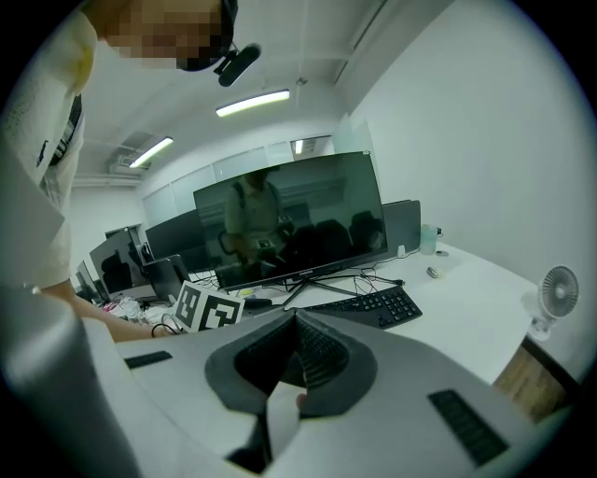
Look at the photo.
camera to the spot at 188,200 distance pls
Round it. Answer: 263 centimetres
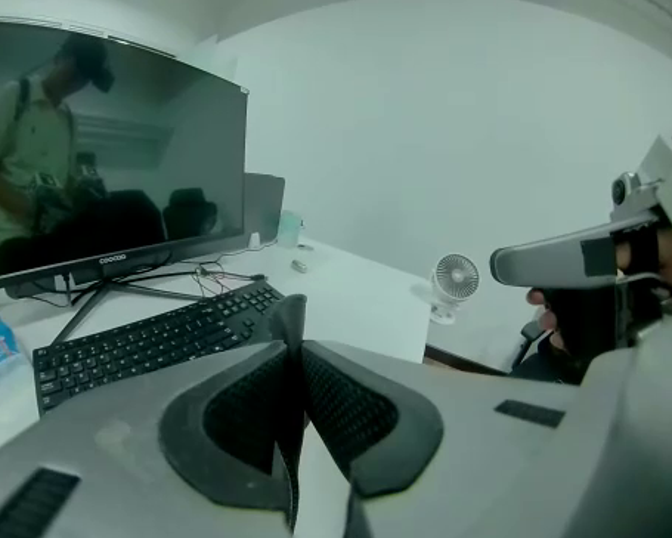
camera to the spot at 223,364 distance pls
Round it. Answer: 8 centimetres
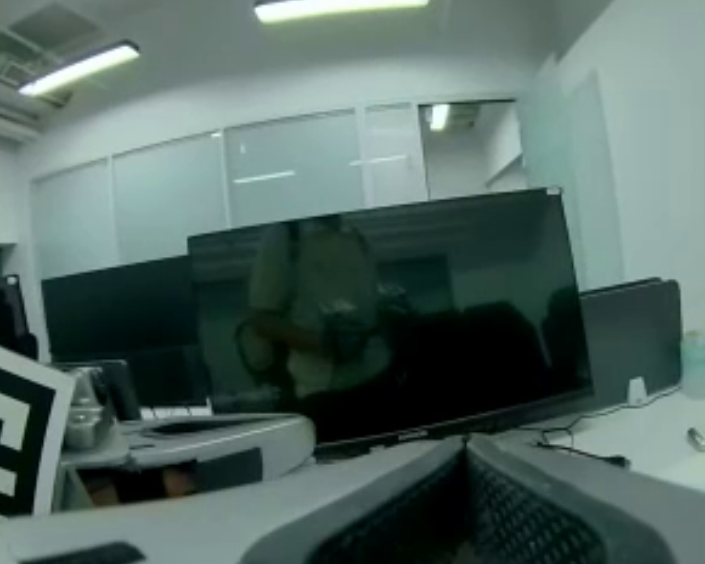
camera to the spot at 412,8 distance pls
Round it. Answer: 268 centimetres
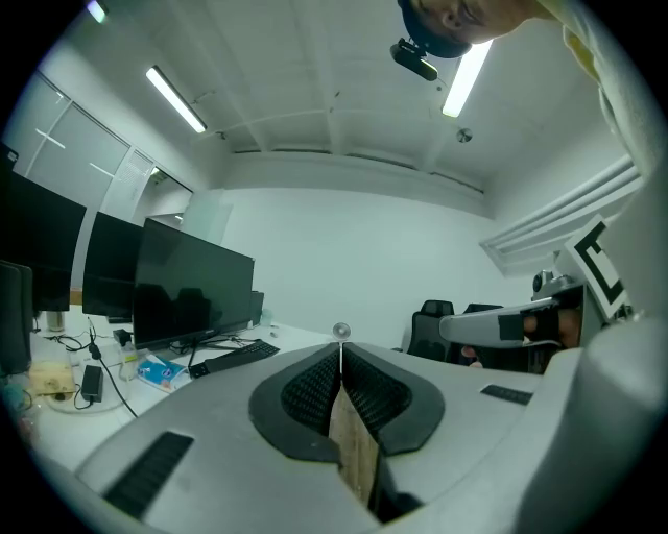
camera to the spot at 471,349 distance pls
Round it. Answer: 11 centimetres
